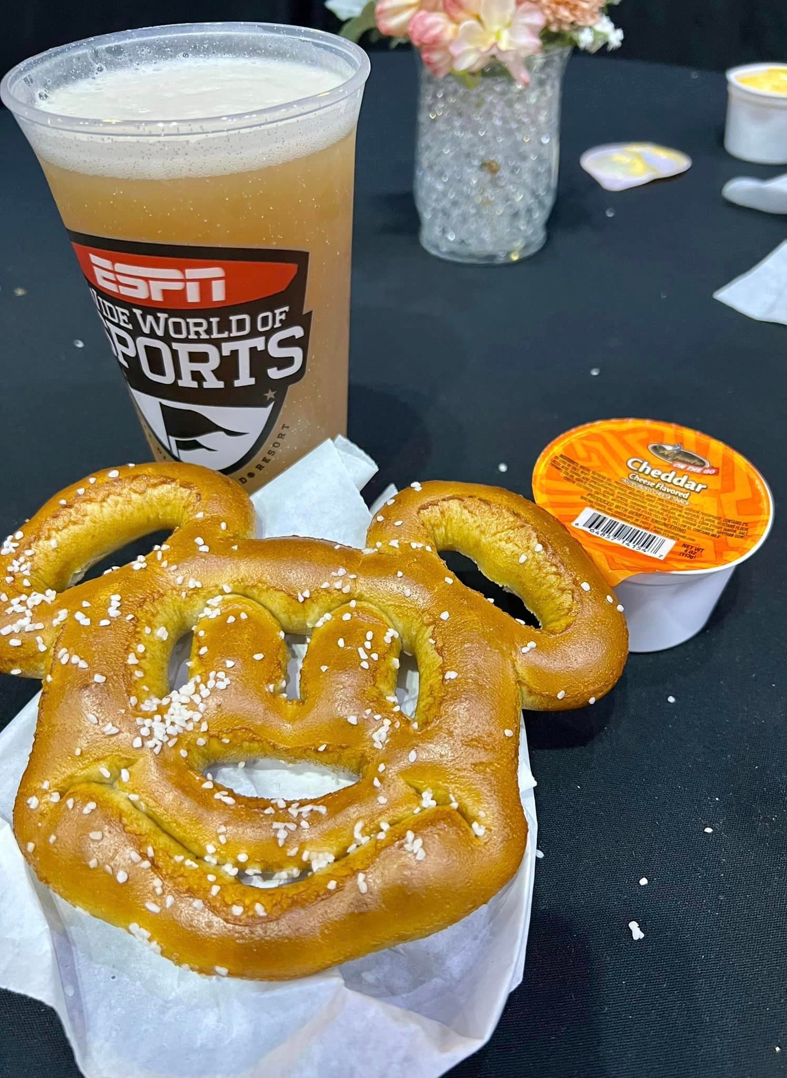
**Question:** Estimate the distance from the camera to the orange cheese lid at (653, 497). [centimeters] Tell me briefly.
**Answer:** Approximately 35.9 cm.

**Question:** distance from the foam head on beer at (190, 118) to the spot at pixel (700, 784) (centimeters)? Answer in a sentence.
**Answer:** I get 21.8 cm.

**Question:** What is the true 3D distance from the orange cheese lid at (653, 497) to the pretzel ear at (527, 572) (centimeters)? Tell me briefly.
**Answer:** ~6.2 cm

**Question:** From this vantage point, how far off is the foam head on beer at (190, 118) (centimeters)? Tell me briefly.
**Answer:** 30.4 cm.

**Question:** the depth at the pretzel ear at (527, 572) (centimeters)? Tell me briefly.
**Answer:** 31.8 cm from the camera.

